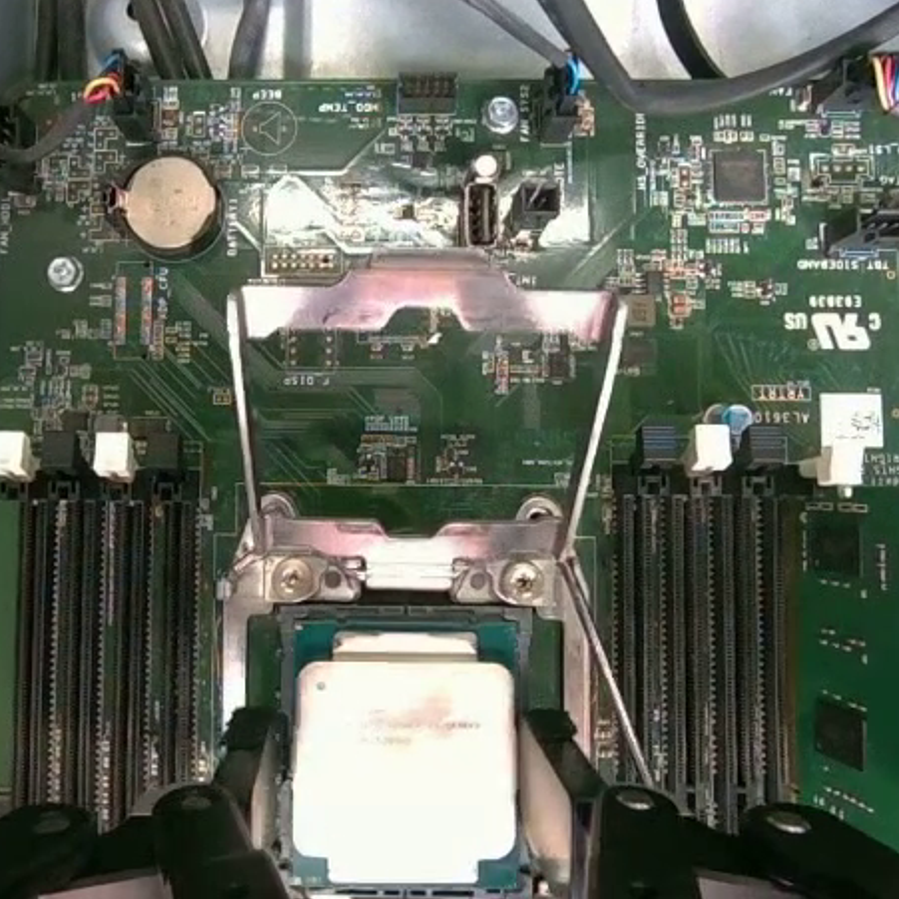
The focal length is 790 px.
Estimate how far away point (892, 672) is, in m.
0.134
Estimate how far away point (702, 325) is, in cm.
16.8
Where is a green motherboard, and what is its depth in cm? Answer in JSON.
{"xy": [798, 626], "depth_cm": 15.5}
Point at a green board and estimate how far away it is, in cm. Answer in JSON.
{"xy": [421, 423], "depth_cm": 16.8}
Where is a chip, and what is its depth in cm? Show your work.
Pixel: (740, 172)
Edges: (712, 176), (766, 176)
Size in the image = 766 - 712 = 54 px
True size: about 1.2 cm
Depth = focal length * true size / size in the image = 790 * 1.2 / 54 = 17.6 cm
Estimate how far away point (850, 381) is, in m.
0.166
